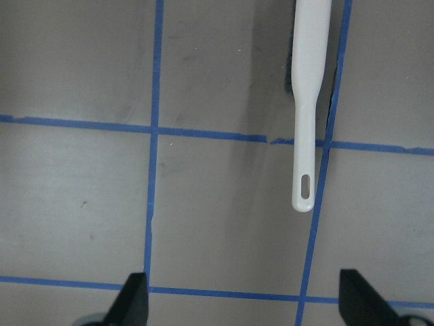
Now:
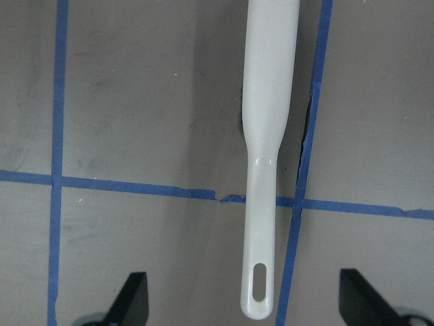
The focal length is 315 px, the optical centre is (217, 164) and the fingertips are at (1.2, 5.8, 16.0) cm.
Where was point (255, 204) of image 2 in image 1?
[302, 136]
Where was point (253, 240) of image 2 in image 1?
[300, 159]
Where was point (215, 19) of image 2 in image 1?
[268, 8]
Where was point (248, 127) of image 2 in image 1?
[296, 84]
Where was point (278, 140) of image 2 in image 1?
[316, 93]
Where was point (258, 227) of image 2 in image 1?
[304, 151]
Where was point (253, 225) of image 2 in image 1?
[301, 150]
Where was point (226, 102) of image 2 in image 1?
[275, 70]
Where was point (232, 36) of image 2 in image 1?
[280, 20]
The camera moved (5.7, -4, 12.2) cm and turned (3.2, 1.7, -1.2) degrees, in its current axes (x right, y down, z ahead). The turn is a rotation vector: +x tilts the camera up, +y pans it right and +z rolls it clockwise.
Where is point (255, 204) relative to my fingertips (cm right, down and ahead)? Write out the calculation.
In image 1: (302, 136)
Lens distortion: small
Corrected for the turn = (302, 136) rotated by (-3.2, -1.7, 1.2) degrees = (292, 155)
Parallax in y = 155 - 204 = -49 px
Pixels from centre = 155 - 164 = -9 px
Depth = (focal length * move down - pixels from centre * move ahead) / parallax = (315 * (-4) - (-9) * 12.2) / (-49) = (-1260 - (-109.8)) / (-49) = -1150.2 / (-49) = 23.5 cm
Right of the camera = (x - centre x) * depth / focal length = (255 - 217) * 23.5 / 315 = 2.8 cm
Down from the camera = (y - centre y) * depth / focal length = (204 - 164) * 23.5 / 315 = 3.0 cm
From the fingertips = (right, down, depth) - fingertips = (2.8, 3.0, 23.5) - (1.2, 5.8, 16.0) = (1.6, -2.8, 7.5) cm
Would the fingertips close on that exact spot? no
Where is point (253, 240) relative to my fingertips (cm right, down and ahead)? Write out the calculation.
In image 1: (300, 159)
Lens distortion: small
Corrected for the turn = (300, 159) rotated by (-3.2, -1.7, 1.2) degrees = (290, 178)
Parallax in y = 178 - 240 = -62 px
Pixels from centre = 178 - 164 = 14 px
Depth = (focal length * move down - pixels from centre * move ahead) / parallax = (315 * (-4) - 14 * 12.2) / (-62) = (-1260 - 170.8) / (-62) = -1430.8 / (-62) = 23.1 cm
Right of the camera = (x - centre x) * depth / focal length = (253 - 217) * 23.1 / 315 = 2.6 cm
Down from the camera = (y - centre y) * depth / focal length = (240 - 164) * 23.1 / 315 = 5.6 cm
From the fingertips = (right, down, depth) - fingertips = (2.6, 5.6, 23.1) - (1.2, 5.8, 16.0) = (1.4, -0.2, 7.1) cm
Would the fingertips close on that exact spot? no
